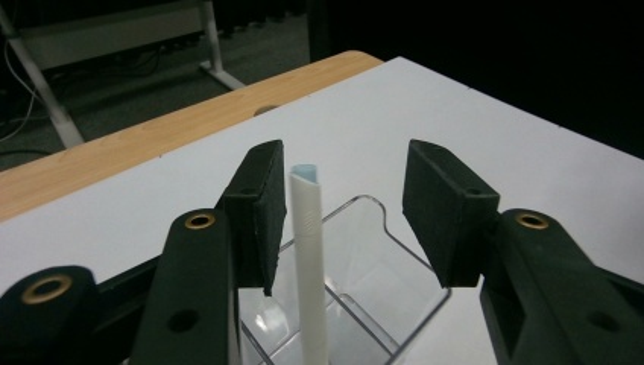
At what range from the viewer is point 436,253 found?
92 mm

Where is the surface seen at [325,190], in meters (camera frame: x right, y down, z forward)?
(0.003, 0.008, 0.315)

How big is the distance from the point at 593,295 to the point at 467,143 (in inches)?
13.84

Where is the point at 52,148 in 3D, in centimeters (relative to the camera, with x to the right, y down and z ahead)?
(-116.5, -14.9, 141.2)

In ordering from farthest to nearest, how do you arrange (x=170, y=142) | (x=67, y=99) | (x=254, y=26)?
(x=254, y=26) > (x=67, y=99) > (x=170, y=142)

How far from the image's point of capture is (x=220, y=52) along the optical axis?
2.081m

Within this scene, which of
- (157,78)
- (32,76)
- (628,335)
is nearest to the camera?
(628,335)

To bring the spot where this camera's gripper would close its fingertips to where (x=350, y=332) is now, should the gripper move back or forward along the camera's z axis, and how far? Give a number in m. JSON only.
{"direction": "forward", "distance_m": 0.111}

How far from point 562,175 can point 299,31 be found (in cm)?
236.1

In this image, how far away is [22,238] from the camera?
0.849ft

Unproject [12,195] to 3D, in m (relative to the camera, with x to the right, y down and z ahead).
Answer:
(-0.293, 0.012, 0.310)

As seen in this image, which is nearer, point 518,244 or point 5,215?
point 518,244

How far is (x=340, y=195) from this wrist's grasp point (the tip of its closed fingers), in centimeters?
20.5

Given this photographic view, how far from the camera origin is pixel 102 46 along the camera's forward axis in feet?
4.738

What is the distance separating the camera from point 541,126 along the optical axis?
40.7 cm

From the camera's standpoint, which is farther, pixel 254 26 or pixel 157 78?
pixel 254 26

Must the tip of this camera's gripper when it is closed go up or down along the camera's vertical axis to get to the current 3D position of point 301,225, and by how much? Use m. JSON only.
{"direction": "down", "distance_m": 0.021}

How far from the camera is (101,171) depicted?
0.343 meters

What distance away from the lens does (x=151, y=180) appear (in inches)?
12.25

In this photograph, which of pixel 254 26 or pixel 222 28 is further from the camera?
pixel 254 26

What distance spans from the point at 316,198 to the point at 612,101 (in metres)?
0.688

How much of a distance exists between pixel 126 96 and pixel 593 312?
1976 mm

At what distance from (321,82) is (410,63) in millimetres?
147

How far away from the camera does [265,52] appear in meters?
2.096

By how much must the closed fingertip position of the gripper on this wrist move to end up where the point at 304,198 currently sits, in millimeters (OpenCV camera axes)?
(-12, 11, 21)

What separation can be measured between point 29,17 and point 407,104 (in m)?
1.782

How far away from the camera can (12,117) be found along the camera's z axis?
150.2cm
